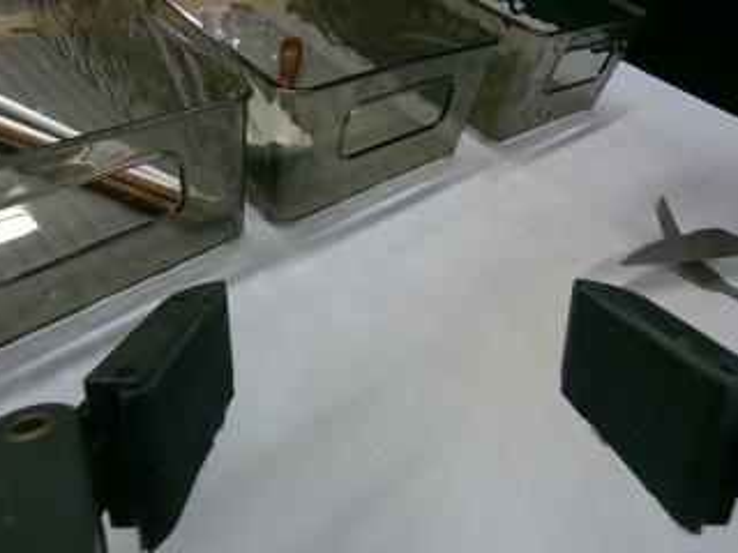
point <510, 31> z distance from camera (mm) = 307
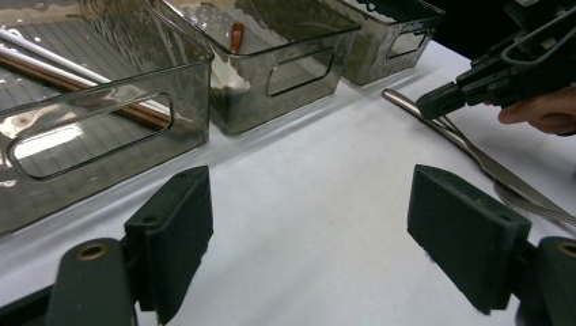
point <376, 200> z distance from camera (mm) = 238
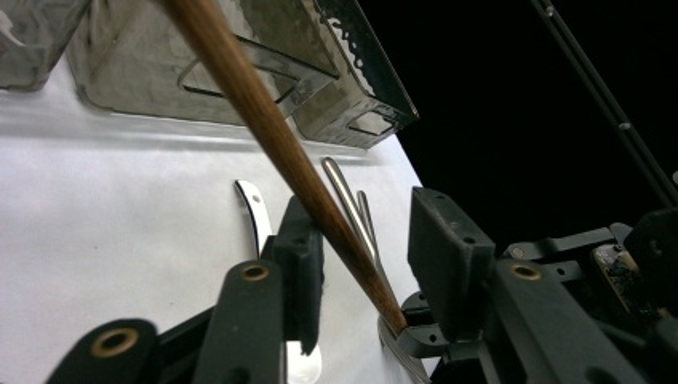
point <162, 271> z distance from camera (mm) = 170
